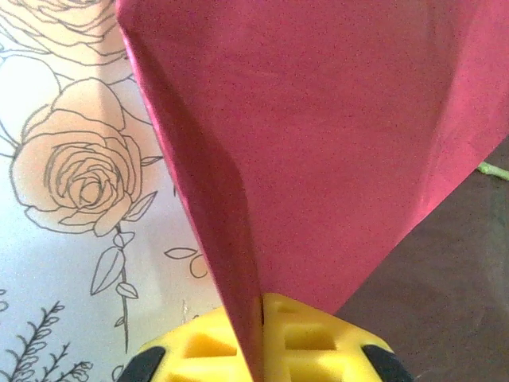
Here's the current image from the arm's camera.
From the end effector fingertips to the paper at pixel (x=334, y=127) it is 63 mm.
